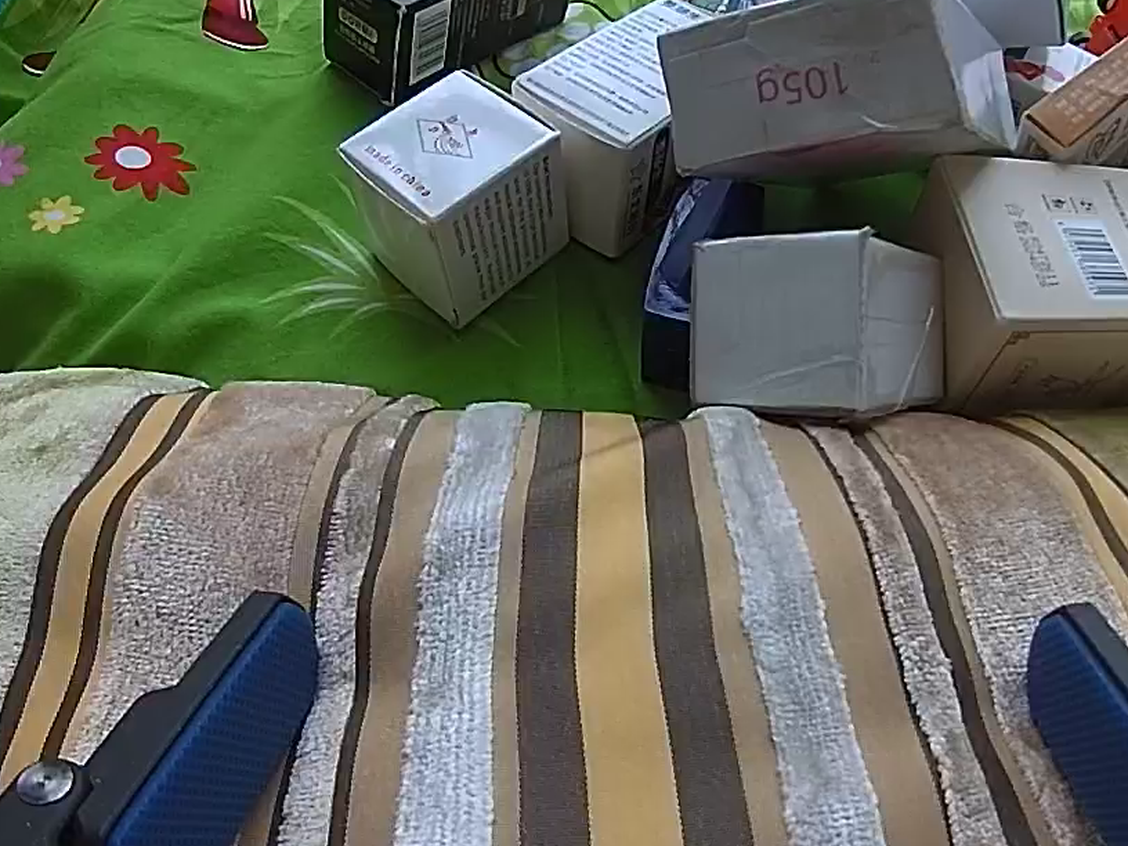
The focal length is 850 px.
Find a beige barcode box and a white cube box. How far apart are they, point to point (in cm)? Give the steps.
Beige barcode box: pixel (1103, 288), depth ≈ 17.3 cm
White cube box: pixel (461, 198), depth ≈ 18.1 cm
Offset across the image ≈ 14.4 cm
Depth offset = 18.1 - 17.3 = 0.8 cm
Total distance = sqrt(offset across the image^2 + depth offset^2) = sqrt(14.4^2 + 0.8^2) = 14.4 cm
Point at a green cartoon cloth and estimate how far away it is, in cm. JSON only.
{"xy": [163, 246], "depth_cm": 20.3}
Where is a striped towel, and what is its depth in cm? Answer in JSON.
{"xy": [661, 647], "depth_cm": 10.1}
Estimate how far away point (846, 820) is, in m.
0.084
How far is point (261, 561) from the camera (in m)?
0.109
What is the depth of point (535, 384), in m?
0.205
